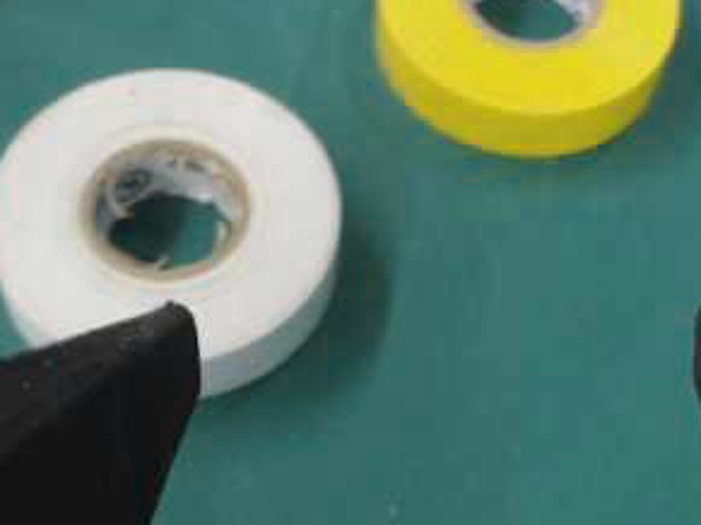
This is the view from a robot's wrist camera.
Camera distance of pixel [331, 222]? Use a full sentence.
The distance between the lens and pixel [331, 222] is 13.7 inches.
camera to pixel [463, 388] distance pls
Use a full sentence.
The estimated depth of pixel [463, 388] from the camera is 13.7 inches.
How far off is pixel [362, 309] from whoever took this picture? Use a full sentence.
Pixel [362, 309] lies at roughly 14.1 inches from the camera.
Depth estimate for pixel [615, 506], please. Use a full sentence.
From the viewpoint of this photo, pixel [615, 506] is 13.2 inches away.
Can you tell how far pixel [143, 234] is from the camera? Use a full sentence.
From the lens, pixel [143, 234] is about 14.4 inches away.
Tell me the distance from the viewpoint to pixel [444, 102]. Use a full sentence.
Pixel [444, 102] sits 14.7 inches from the camera.
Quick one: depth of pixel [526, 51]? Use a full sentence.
Seen from the camera, pixel [526, 51] lies at a depth of 14.7 inches.
